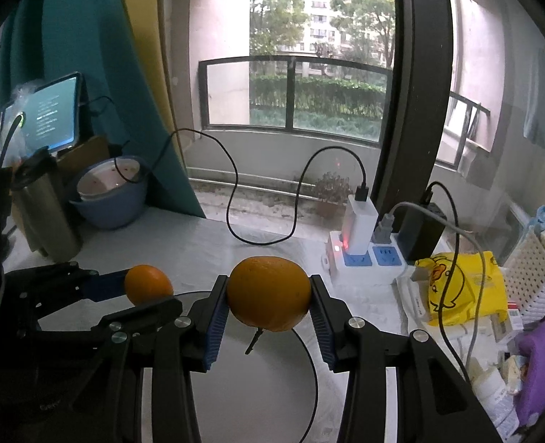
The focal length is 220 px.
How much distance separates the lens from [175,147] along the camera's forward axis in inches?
10.78

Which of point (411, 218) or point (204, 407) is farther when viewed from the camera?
point (411, 218)

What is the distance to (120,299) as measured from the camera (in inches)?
8.05

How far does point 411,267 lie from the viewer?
225mm

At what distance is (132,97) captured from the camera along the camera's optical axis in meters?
0.21

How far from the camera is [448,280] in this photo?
0.14 m

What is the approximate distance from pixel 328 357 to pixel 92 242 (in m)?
0.37

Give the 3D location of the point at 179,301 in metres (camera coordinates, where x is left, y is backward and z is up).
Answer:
(0.057, -0.122, -0.050)

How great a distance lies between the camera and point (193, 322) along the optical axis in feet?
0.25

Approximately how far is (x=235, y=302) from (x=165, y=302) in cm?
4.9

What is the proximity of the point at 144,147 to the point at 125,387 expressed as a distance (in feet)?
1.03

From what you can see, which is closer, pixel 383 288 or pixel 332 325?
pixel 332 325

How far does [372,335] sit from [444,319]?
0.16 metres

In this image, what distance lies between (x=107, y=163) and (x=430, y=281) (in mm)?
522

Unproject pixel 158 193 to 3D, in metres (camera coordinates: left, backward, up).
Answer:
(0.187, -0.327, 0.046)

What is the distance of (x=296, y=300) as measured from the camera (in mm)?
95

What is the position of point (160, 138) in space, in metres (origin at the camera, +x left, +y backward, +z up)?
(0.147, -0.250, 0.109)

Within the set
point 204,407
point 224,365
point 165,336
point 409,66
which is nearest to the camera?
point 165,336

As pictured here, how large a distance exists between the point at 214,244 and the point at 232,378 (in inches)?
7.09

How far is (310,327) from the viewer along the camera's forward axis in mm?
199

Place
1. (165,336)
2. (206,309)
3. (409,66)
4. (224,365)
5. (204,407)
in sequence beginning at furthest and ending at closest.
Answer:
(409,66)
(224,365)
(204,407)
(206,309)
(165,336)

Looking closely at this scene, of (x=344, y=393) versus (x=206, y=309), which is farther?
(x=344, y=393)

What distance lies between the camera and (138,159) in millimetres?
312
